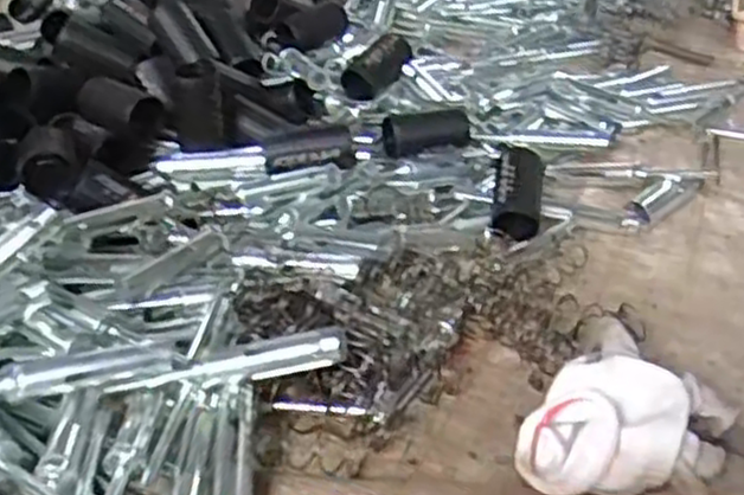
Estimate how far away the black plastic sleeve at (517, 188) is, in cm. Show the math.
Edge pixels: (523, 147), (513, 241)
Actual span ≈ 6.5 cm
Apparent span = √((523 - 513)² + (241 - 147)²) = 95 px
Focal length ≈ 860 px
Depth = focal length × actual span / apparent span = 860 × 6.5 / 95 = 58.8 cm
